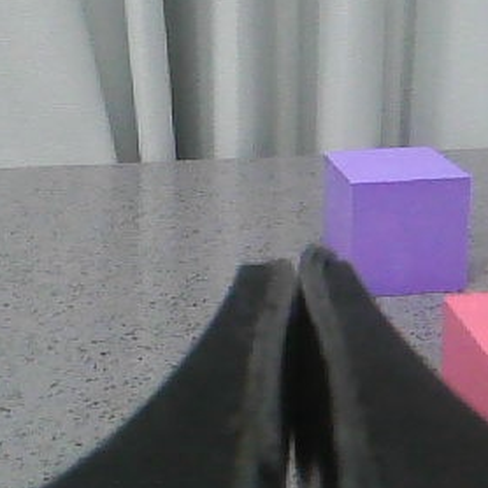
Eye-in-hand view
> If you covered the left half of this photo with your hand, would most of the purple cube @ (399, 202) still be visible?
yes
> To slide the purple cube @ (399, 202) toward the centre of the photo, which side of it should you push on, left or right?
right
